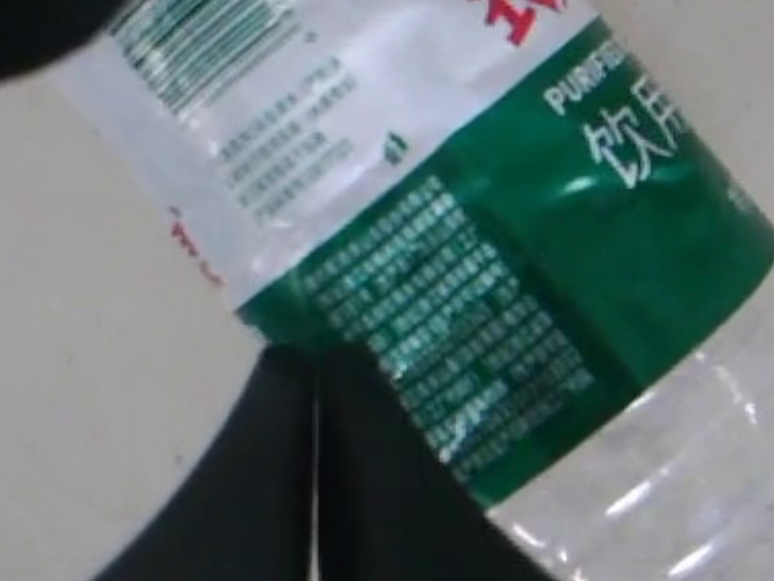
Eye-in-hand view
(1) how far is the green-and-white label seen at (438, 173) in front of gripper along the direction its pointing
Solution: Approximately 0.3 inches.
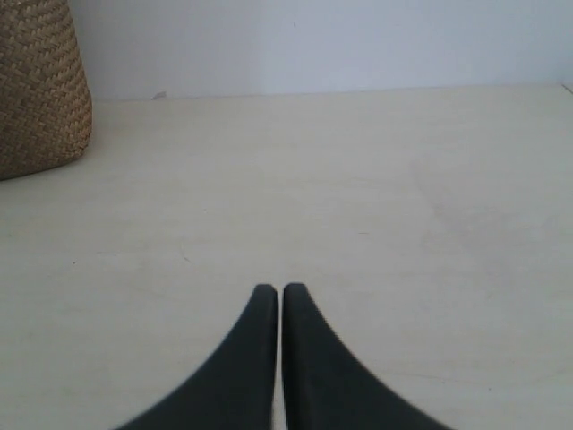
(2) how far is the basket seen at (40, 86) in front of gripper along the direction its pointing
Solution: Approximately 14.7 inches.
